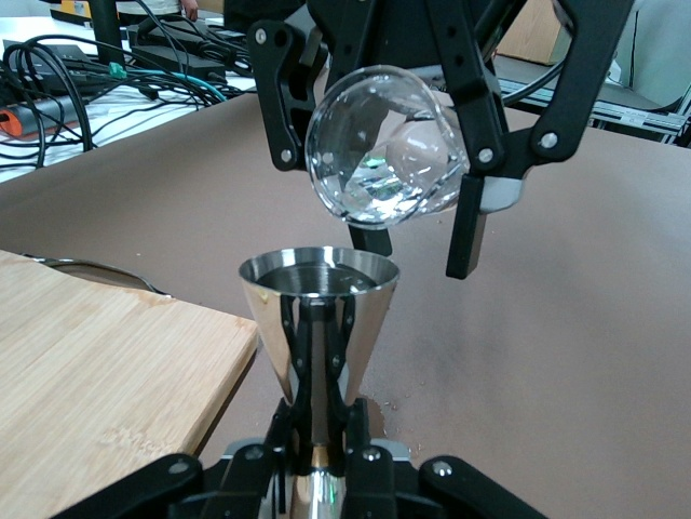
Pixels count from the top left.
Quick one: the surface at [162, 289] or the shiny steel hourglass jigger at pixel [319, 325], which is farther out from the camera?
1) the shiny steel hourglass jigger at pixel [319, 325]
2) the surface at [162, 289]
2
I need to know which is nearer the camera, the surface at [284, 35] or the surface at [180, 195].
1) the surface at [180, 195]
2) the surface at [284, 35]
2
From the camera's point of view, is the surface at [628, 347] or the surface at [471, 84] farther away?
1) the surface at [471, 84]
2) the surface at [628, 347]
2
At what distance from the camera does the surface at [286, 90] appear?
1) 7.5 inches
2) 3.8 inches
1
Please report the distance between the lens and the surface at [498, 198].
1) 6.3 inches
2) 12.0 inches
1
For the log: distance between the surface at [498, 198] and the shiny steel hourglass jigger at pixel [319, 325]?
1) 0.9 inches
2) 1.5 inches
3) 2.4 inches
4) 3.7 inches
4
